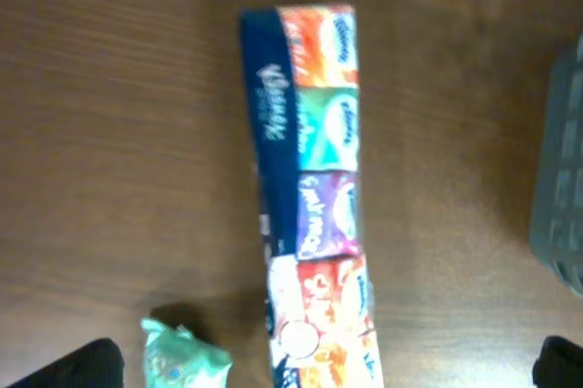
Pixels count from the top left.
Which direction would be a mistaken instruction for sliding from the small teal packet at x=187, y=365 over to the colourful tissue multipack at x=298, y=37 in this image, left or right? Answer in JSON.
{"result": "left"}
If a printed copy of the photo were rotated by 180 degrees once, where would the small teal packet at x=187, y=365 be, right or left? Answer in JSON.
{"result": "right"}
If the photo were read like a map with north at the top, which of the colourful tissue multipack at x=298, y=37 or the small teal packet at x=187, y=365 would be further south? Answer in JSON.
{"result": "the small teal packet"}
